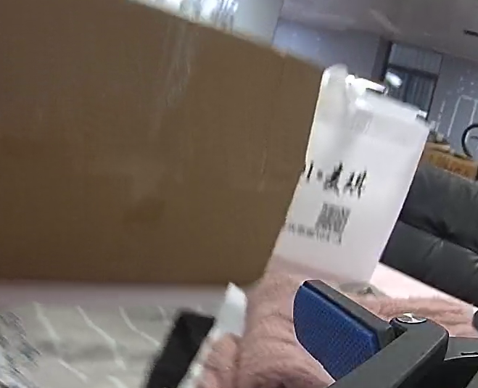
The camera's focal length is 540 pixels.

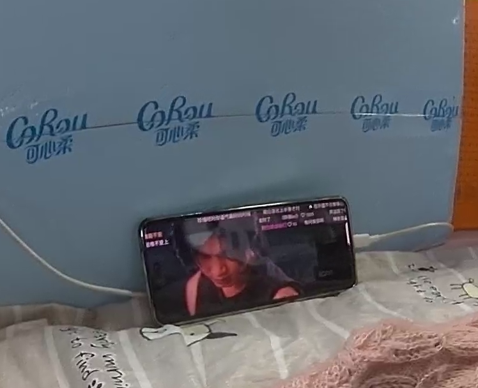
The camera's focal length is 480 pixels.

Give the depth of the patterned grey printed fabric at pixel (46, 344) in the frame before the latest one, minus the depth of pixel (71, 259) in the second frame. 5.5 centimetres
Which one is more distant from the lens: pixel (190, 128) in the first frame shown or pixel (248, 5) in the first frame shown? pixel (248, 5) in the first frame shown
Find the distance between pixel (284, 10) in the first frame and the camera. 616.7 centimetres
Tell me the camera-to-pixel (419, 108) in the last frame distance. 42.3 centimetres
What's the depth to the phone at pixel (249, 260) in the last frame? 34.0 centimetres
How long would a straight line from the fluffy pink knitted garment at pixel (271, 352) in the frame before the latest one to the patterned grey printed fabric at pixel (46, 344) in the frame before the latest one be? 17.4 centimetres
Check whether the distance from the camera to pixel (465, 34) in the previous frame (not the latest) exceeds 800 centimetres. nope
